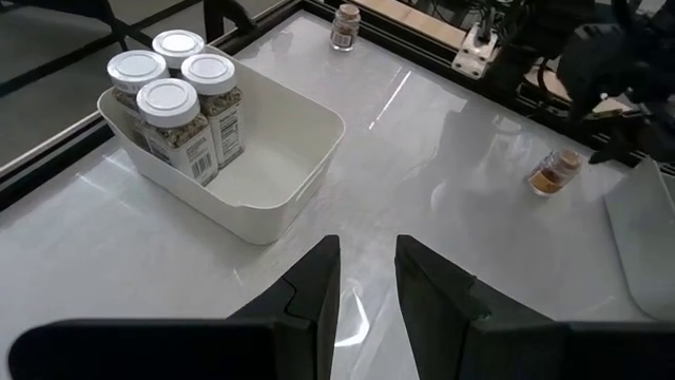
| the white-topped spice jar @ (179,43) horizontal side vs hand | left |
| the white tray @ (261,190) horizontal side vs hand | left |
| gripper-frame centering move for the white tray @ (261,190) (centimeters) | 9.3 left; 6.4 down |
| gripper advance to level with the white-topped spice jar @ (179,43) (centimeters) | 23.1 |
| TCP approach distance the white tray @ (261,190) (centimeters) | 24.0 |
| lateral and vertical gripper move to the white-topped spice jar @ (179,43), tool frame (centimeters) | 15.3 left; 7.7 up |
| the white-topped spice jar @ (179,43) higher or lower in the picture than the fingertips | higher |
